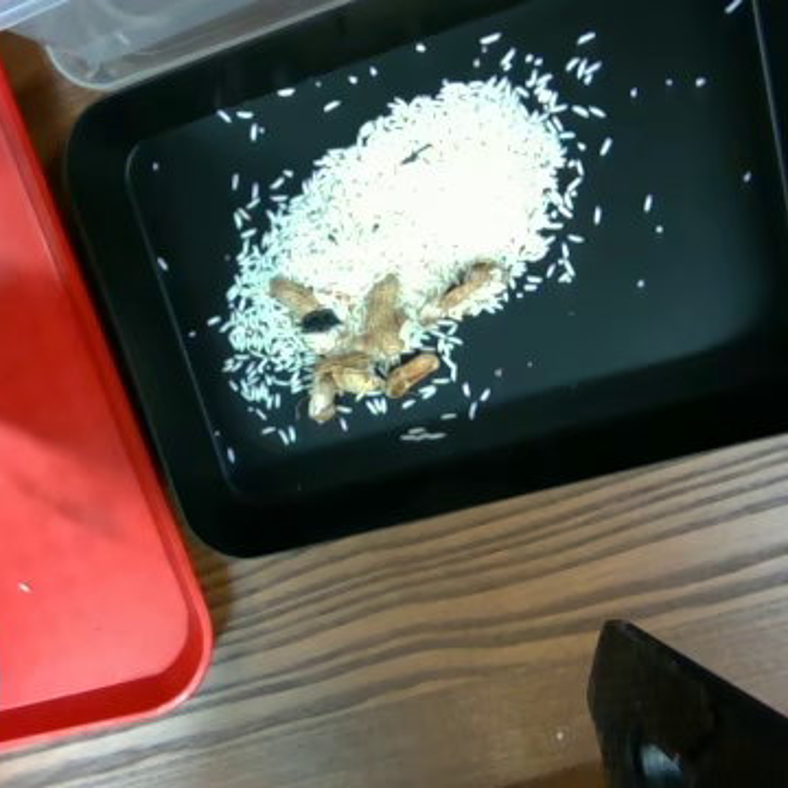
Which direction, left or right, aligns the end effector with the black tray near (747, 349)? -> In the photo, the black tray near (747, 349) is found to the right of the gripper.
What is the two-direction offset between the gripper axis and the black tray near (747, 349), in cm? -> The in-plane displacement from the gripper axis to the black tray near (747, 349) amounts to 18.2 centimetres right and 3.0 centimetres down.
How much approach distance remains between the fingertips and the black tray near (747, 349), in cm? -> Depth-wise, along the approach, the black tray near (747, 349) lies in front of the fingers by 19.4 centimetres.
